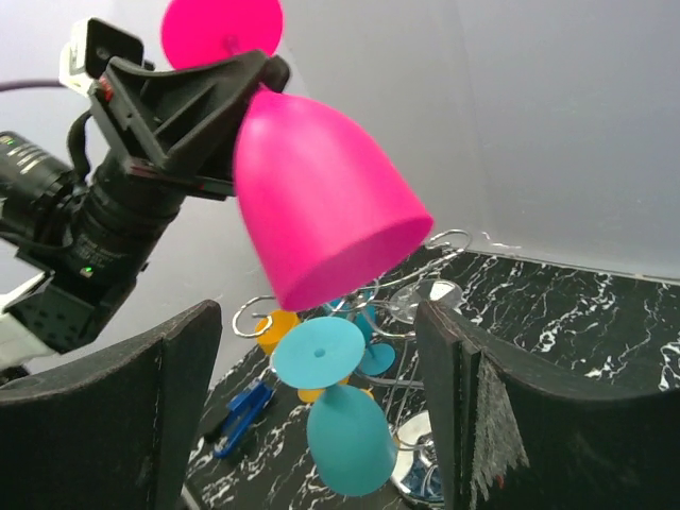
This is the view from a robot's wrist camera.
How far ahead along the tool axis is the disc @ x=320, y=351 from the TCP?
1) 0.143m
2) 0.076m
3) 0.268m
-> 2
